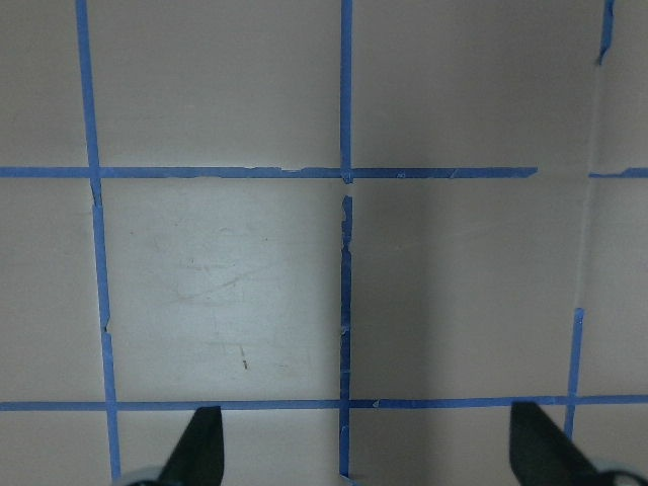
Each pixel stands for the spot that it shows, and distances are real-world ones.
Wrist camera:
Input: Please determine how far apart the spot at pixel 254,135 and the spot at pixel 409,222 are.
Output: 171 millimeters
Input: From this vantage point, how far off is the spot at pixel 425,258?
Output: 468 millimeters
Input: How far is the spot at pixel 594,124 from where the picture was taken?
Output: 451 millimeters
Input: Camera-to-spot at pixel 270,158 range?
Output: 448 millimeters
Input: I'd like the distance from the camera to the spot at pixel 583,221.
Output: 466 millimeters
